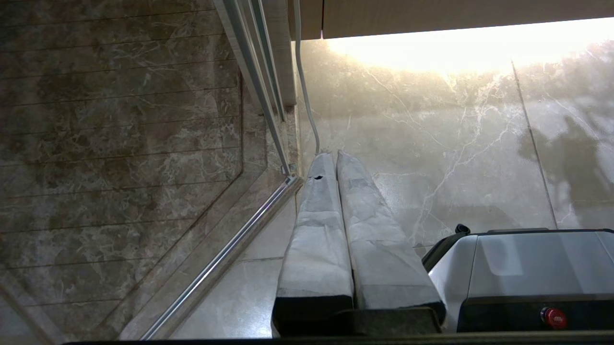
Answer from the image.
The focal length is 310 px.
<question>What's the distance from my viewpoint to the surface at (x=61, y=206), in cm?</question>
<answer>68.2cm</answer>
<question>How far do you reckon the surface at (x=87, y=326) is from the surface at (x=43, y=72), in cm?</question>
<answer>61.3cm</answer>
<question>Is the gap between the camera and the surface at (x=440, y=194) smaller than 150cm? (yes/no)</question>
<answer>Yes</answer>
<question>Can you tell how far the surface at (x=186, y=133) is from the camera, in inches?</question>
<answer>28.7in</answer>
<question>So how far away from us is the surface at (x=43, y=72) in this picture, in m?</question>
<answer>0.771m</answer>
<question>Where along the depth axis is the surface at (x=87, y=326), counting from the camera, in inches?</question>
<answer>24.7in</answer>
